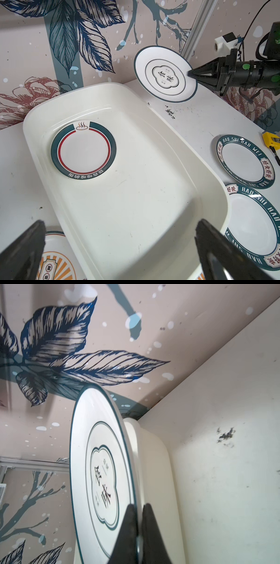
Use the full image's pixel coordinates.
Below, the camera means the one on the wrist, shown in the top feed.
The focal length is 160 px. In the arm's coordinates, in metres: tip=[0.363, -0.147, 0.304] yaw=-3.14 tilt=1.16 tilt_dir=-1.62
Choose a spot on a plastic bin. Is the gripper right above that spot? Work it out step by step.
Plastic bin: pixel (139, 206)
Spot straight below the gripper: (102, 259)
Offset right in the image ≈ 0.082 m
Offset up in the image ≈ 0.098 m
Image right, in the arm's axes = (cos(yaw), sin(yaw)) = (cos(-3.14), sin(-3.14)) = (-1.000, -0.002)
Image up, in the arm's axes = (-sin(yaw), cos(yaw)) = (0.002, -1.000)
Move = offset right × image right + offset up × image up = 0.082 × (-1.000, -0.002) + 0.098 × (0.002, -1.000) = (-0.082, -0.098) m
Target = tip + move = (0.363, -0.147) + (-0.082, -0.098) = (0.281, -0.245) m
Distance to move = √((-0.082)² + (-0.098)²) = 0.128 m
Lined up (within 0.02 m)? 0.128 ≥ 0.02, so no
